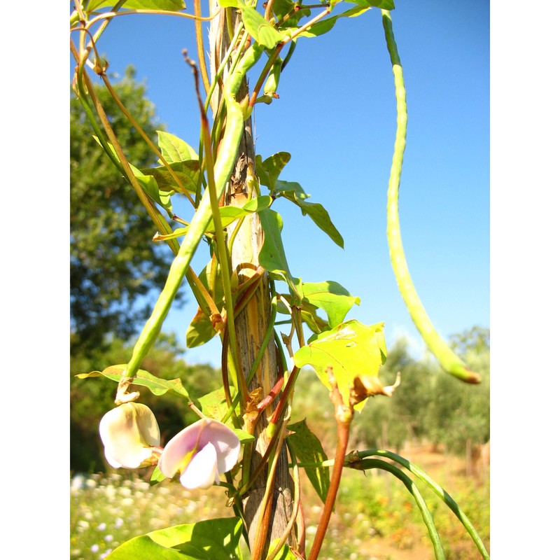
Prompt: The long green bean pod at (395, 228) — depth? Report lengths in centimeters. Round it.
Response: 27 cm

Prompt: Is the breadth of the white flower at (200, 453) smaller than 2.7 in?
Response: Yes

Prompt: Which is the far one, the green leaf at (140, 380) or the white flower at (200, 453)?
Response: The green leaf

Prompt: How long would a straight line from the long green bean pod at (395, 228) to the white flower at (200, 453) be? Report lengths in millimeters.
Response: 102 mm

